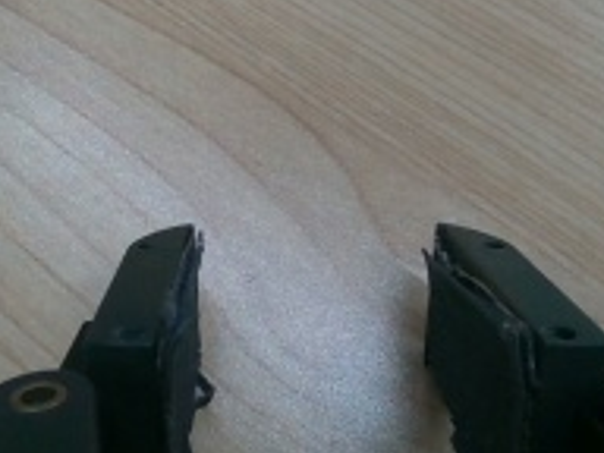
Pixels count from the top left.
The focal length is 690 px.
(1) i need the depth for the spot at pixel [165, 143]
Measure in inches. Round it. Leave out the unit.
Solution: 5
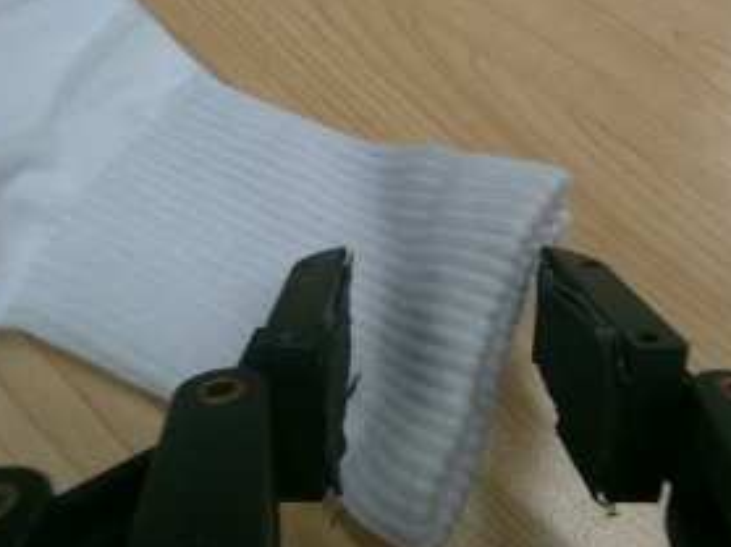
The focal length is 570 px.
(2) i need the depth for the spot at pixel [438, 163]
Measure in inches. Round it. Leave out the unit.
Solution: 5
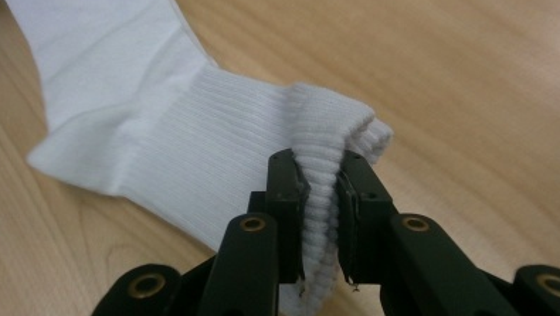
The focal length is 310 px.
(3) i need the depth for the spot at pixel [226, 264]
Measure in inches. Round it. Leave out the unit.
Solution: 2
